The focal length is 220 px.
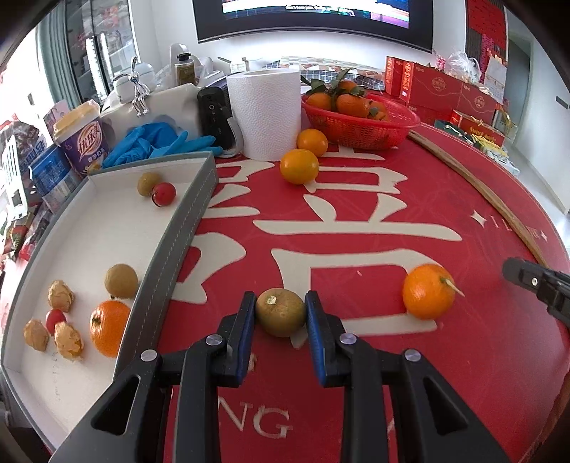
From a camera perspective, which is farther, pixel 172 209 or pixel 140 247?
pixel 172 209

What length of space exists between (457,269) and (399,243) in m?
0.057

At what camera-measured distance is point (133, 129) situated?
0.719ft

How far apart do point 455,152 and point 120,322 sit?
46.9 centimetres

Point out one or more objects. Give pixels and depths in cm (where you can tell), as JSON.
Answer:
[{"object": "stem", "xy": [452, 286], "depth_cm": 9.0}, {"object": "grey-walled white tray", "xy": [178, 235], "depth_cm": 14.3}, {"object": "paper towel roll", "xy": [264, 110], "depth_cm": 18.7}, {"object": "brown-green round fruit", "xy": [280, 312], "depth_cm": 10.2}, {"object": "cup", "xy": [84, 142]}]

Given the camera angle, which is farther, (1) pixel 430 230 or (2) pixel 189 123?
(2) pixel 189 123

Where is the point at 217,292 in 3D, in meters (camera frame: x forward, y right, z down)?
(0.136, -0.040, 0.032)

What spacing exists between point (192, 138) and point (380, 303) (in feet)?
0.878

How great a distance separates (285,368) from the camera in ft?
0.343

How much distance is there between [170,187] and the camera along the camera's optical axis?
184 mm

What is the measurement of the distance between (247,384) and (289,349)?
0.031 metres

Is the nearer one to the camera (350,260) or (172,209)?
(350,260)

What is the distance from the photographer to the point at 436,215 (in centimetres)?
16.8

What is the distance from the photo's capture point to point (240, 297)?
0.437ft

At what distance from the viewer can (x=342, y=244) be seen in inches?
6.07

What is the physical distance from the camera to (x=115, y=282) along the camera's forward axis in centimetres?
11.6

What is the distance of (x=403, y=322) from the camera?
11.4 centimetres

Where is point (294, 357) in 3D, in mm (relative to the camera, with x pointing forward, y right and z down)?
(108, 8, 63)
